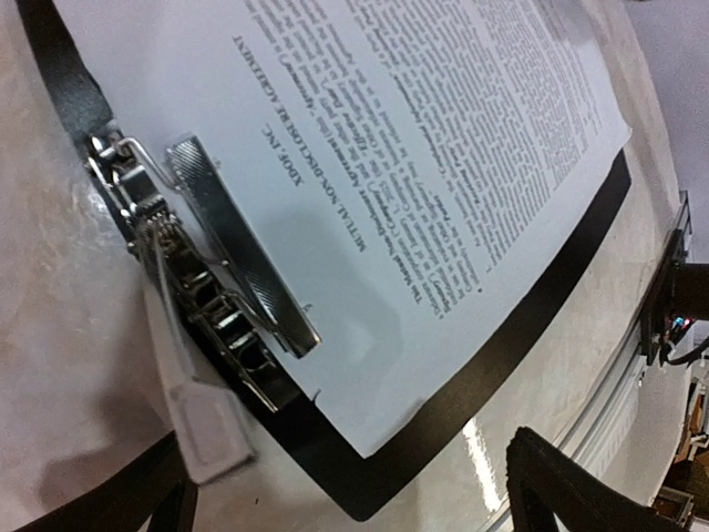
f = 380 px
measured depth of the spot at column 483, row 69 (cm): 15.4
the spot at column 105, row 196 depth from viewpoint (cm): 8.6
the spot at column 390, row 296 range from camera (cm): 13.1
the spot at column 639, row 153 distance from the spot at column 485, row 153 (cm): 26.0
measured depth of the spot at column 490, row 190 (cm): 15.6
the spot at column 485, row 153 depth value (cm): 15.4
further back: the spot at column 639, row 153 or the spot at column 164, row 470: spot at column 639, row 153
